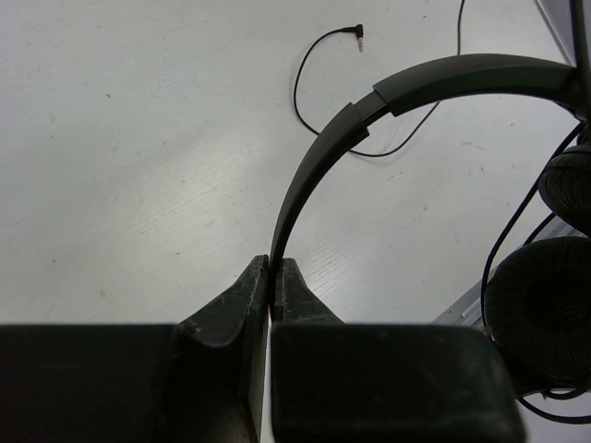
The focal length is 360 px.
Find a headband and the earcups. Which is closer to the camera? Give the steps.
Headband: at (314, 175), depth ≈ 10.9 cm
Earcups: at (540, 314), depth ≈ 16.2 cm
Depths: 10.9 < 16.2
Closer to the camera: headband
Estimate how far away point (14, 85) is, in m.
0.29
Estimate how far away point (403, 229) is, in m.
0.39
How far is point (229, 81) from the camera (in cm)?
34.8
